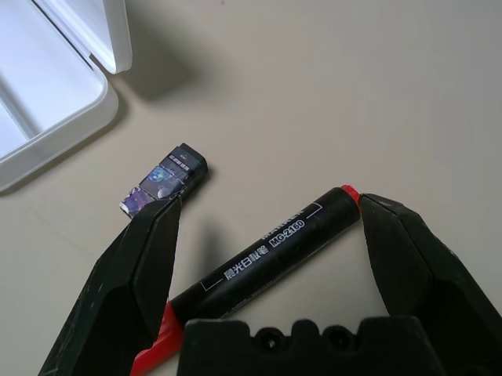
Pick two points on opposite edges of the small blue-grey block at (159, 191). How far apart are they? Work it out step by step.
Real size: about 4.1 cm
Endpoints: (133, 216), (199, 153)
Apparent size = sqrt((199 - 133)^2 + (216 - 153)^2) = 91 px
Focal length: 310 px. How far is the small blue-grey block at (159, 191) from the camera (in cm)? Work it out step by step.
Distance = focal length * real size / apparent size = 310 * 4.1 / 91 = 14.0 cm
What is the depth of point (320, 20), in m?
0.194
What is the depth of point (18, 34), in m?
0.185
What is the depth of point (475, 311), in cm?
6.7
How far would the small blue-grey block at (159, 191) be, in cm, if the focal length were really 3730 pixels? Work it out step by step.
Distance = focal length * real size / apparent size = 3730 * 4.1 / 91 = 168.1 cm
